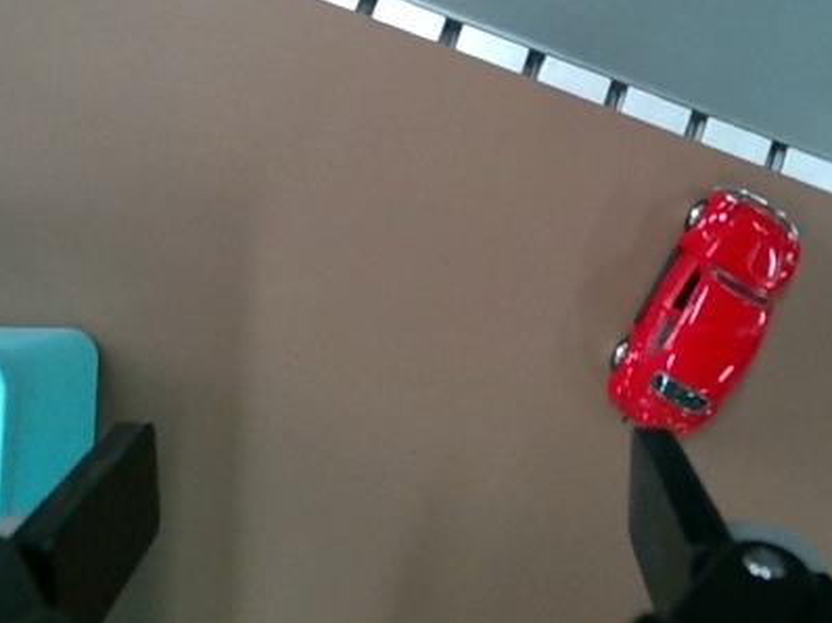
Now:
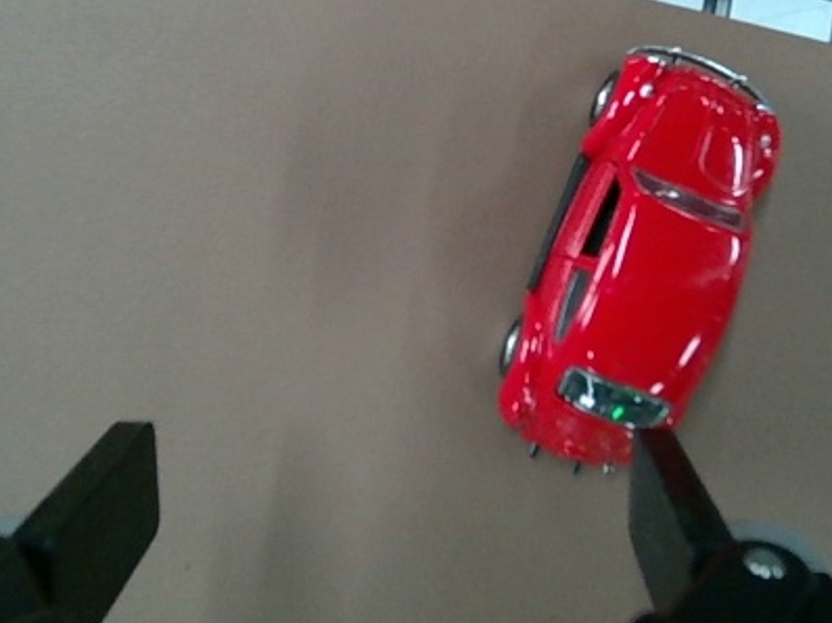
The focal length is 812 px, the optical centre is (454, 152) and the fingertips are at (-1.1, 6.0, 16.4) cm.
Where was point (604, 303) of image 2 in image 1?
[681, 337]
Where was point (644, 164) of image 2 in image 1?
[716, 260]
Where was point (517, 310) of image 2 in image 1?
[625, 333]
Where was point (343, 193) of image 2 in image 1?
[530, 247]
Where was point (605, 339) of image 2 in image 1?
[678, 358]
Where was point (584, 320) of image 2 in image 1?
[667, 345]
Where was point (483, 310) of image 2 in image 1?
[604, 330]
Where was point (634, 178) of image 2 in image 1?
[709, 268]
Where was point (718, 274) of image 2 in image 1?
[750, 331]
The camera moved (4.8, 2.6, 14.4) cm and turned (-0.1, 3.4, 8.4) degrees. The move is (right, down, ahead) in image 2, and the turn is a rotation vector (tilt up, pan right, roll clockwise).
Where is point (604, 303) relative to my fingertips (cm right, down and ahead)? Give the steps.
Match in image 1: (681, 337)
Lens distortion: too large to triangulate
Depth ≈ 18.3 cm
Right of the camera = (x - centre x) · depth / focal length = (604 - 454) · 18.3 / 812 = 3.4 cm
Down from the camera = (y - centre y) · depth / focal length = (303 - 152) · 18.3 / 812 = 3.4 cm
Offset = (right, down, depth) - fingertips = (3.4, 3.4, 18.3) - (-1.1, 6.0, 16.4) = (4.5, -2.6, 1.9) cm
Between the fingers? no
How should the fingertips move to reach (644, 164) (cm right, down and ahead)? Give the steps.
Match in image 1: (716, 260)
Lens distortion: small
Without the rotation = (716, 260) rotated by (0.1, -3.4, -8.4) degrees = (676, 221)
Parallax in y = 221 - 164 = 57 px
Pixels from centre = 221 - 152 = 69 px
Depth = (focal length · move down - pixels from centre · move ahead) / parallax = (812 · 2.6 - 69 · 14.4) / 57 = (2111.2 - 993.6) / 57 = 1117.6 / 57 = 19.6 cm
Right of the camera = (x - centre x) · depth / focal length = (644 - 454) · 19.6 / 812 = 4.6 cm
Down from the camera = (y - centre y) · depth / focal length = (164 - 152) · 19.6 / 812 = 0.3 cm
Offset = (right, down, depth) - fingertips = (4.6, 0.3, 19.6) - (-1.1, 6.0, 16.4) = (5.7, -5.7, 3.2) cm
Between the fingers? no
